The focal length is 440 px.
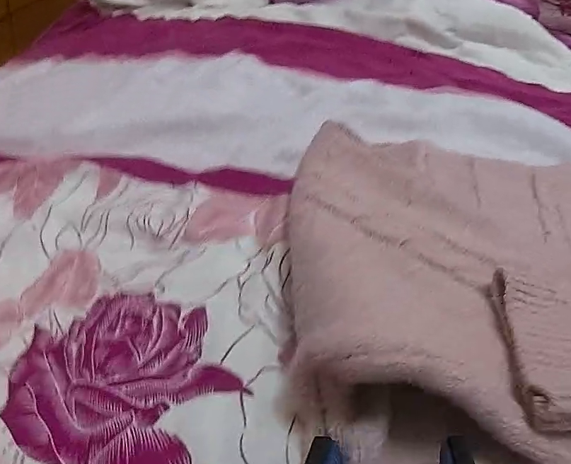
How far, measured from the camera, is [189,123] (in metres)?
0.271

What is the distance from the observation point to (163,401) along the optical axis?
0.134 metres

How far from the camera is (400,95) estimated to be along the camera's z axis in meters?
0.329

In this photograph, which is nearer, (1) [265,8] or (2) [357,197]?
(2) [357,197]

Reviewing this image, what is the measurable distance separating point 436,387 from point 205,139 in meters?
0.199

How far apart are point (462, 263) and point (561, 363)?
0.203ft

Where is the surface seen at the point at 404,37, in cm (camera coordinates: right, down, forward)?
(13.3, -25.5, 50.7)

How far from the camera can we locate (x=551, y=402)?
113 mm

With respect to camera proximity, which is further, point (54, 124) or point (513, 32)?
point (513, 32)

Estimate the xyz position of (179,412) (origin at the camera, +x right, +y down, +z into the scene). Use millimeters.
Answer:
(-37, 56, 131)

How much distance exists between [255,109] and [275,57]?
0.132 meters

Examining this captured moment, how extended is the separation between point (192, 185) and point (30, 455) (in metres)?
0.153

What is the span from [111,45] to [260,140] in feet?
1.054

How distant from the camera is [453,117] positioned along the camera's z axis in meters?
0.311

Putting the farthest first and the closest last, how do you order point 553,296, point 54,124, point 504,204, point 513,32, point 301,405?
point 513,32
point 54,124
point 504,204
point 553,296
point 301,405

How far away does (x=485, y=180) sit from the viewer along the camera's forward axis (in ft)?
0.803

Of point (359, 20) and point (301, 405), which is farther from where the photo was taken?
point (359, 20)

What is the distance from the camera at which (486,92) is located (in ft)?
1.267

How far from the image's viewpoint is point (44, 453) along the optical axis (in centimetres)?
11.5

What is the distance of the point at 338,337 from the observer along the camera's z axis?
5.08 inches

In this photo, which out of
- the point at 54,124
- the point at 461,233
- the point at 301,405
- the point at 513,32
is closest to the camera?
the point at 301,405

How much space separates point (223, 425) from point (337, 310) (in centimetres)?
5.2

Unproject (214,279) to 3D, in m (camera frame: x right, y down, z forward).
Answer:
(-0.030, 0.019, 0.180)
